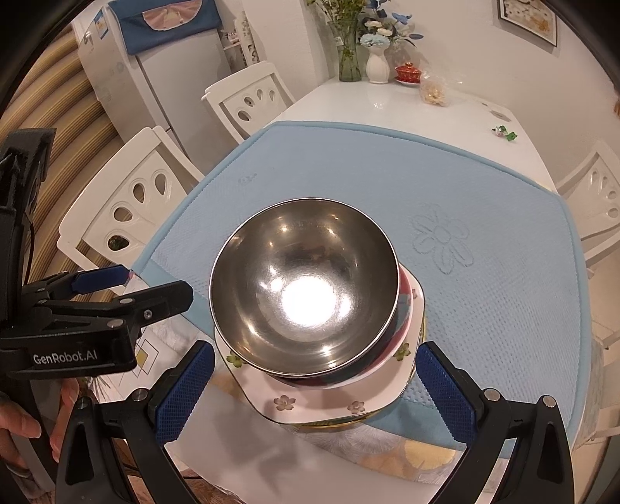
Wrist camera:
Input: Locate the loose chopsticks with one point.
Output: This photo doesn't show any loose chopsticks.
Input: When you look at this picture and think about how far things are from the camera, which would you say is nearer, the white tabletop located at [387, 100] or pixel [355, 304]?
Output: Pixel [355, 304].
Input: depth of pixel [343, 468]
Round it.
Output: 0.17 m.
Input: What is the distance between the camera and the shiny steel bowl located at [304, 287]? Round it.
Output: 0.18 m.
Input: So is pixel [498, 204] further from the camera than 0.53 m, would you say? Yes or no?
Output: No.
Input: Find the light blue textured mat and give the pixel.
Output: [484, 186]
